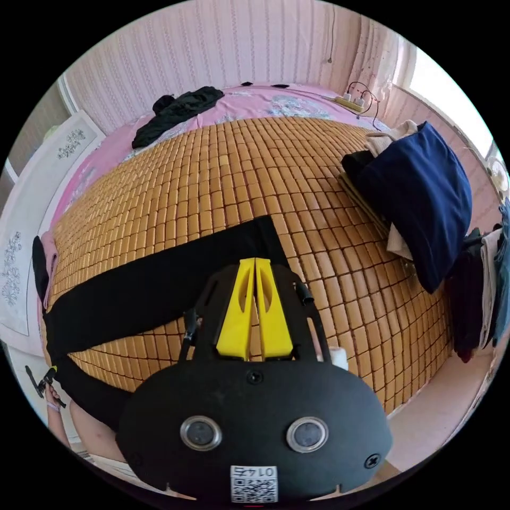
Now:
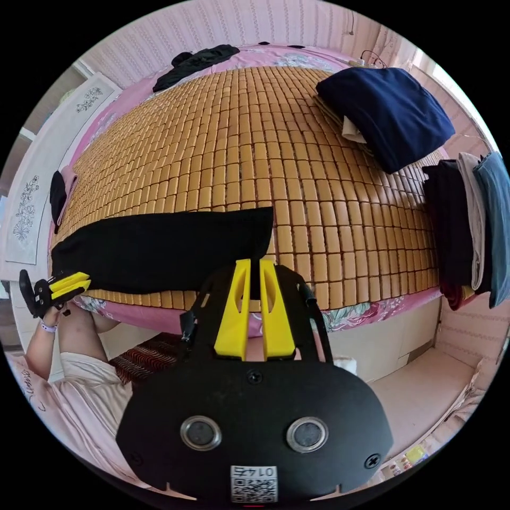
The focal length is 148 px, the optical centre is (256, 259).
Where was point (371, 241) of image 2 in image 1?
[405, 361]
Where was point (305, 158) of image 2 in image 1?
[353, 296]
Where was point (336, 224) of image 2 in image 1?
[381, 365]
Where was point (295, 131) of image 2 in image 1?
[335, 249]
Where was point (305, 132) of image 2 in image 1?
[346, 248]
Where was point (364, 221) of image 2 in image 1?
[402, 347]
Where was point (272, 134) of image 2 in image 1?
[310, 260]
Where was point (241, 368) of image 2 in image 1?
on the gripper
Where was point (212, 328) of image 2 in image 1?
on the gripper
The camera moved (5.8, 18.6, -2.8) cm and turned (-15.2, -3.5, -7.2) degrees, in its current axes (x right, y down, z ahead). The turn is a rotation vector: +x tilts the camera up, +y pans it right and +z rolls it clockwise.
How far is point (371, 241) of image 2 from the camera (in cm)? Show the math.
Same point in image 1: (405, 361)
Lens distortion: too large to triangulate
Depth ≈ 18.5 cm
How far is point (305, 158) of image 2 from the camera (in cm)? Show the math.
Same point in image 1: (353, 296)
Lens distortion: too large to triangulate
Depth ≈ 20.2 cm
